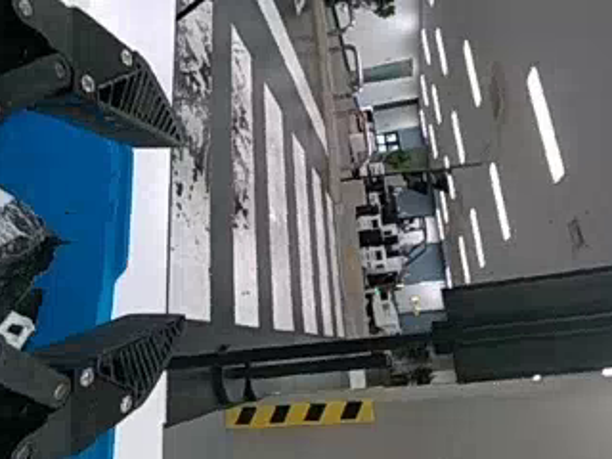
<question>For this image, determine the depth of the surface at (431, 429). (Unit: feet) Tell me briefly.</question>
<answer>It's roughly 6.5 ft from the lens.</answer>
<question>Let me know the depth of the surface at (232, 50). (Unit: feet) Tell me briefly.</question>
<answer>10.3 ft from the camera.</answer>
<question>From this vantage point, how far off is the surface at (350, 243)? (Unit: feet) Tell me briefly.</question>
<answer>I'd say 24.9 ft.</answer>
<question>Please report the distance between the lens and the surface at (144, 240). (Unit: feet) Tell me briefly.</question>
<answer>Roughly 1.6 ft.</answer>
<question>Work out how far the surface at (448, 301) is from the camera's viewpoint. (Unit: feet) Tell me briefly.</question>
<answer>About 4.9 ft.</answer>
